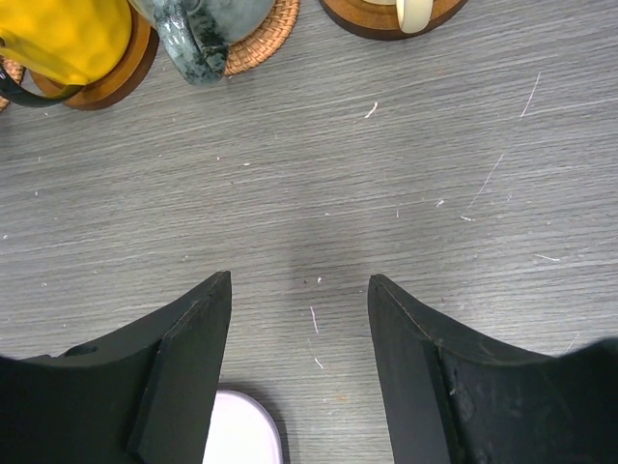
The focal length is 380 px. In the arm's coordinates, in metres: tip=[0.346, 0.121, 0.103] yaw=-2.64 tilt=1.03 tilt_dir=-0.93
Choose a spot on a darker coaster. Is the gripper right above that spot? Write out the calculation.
Darker coaster: pixel (368, 19)
Where the gripper would land: (332, 284)
Error right in the picture ≈ 0.027 m
Error up in the picture ≈ 0.164 m
Picture right, in the arm's axes = (cos(yaw), sin(yaw)) = (cos(-2.64), sin(-2.64)) = (-0.877, -0.481)
Picture up, in the arm's axes = (-sin(yaw), cos(yaw)) = (0.481, -0.877)
Move = error right × picture right + error up × picture up = 0.027 × (-0.877, -0.481) + 0.164 × (0.481, -0.877) = (0.055, -0.157) m
Goal = tip + move = (0.346, 0.121) + (0.055, -0.157) = (0.401, -0.036) m
Distance to move = √(0.055² + (-0.157)²) = 0.166 m
Lined up (within 0.02 m)? 0.166 ≥ 0.02, so no
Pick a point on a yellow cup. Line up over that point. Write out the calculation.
Yellow cup: pixel (71, 41)
Where the gripper would land: (332, 284)
Error right in the picture ≈ -0.152 m
Error up in the picture ≈ 0.149 m
Picture right, in the arm's axes = (cos(yaw), sin(yaw)) = (cos(-2.64), sin(-2.64)) = (-0.877, -0.481)
Picture up, in the arm's axes = (-sin(yaw), cos(yaw)) = (0.481, -0.877)
Move = error right × picture right + error up × picture up = -0.152 × (-0.877, -0.481) + 0.149 × (0.481, -0.877) = (0.205, -0.058) m
Goal = tip + move = (0.346, 0.121) + (0.205, -0.058) = (0.551, 0.063) m
Distance to move = √(0.205² + (-0.058)²) = 0.213 m
Already lined up (within 0.02 m)? 0.213 ≥ 0.02, so no
